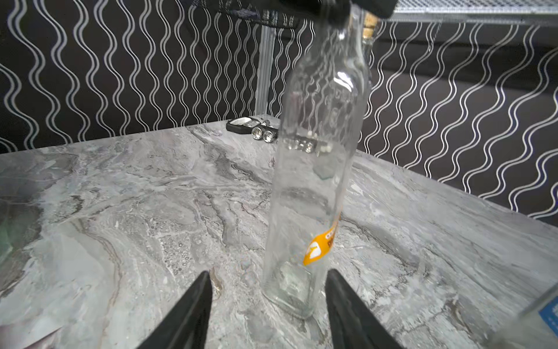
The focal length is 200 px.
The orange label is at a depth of 15 centimetres.
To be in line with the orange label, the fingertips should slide 4 centimetres to the right.
